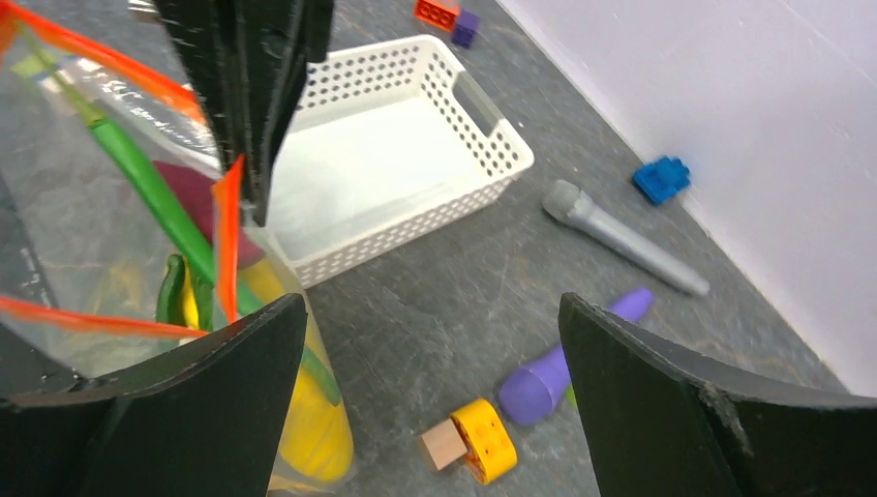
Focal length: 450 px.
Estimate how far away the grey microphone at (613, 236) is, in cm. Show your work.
True size ~ 22.7 cm
Edge pixels: (548, 189), (694, 294)
Size in pixels = sqrt((694 - 548)**2 + (294 - 189)**2) = 180 px
Distance from the camera = focal length * true size / size in pixels = 450 * 22.7 / 180 = 56.8 cm
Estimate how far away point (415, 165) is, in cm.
53.3
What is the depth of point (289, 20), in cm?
14.5
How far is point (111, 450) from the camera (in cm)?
6.1
